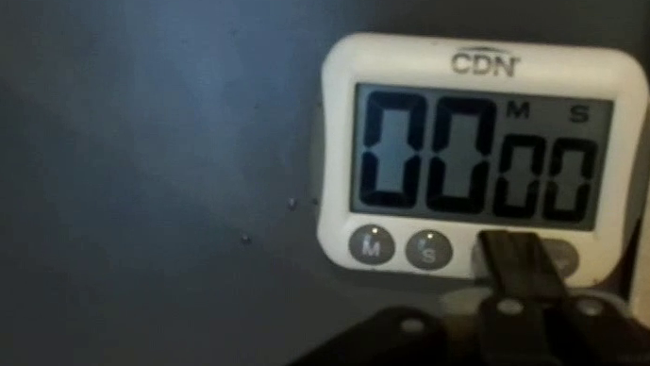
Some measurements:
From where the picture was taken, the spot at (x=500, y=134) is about 17cm away.
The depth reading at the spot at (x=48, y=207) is 22cm.
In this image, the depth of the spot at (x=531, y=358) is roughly 10cm.
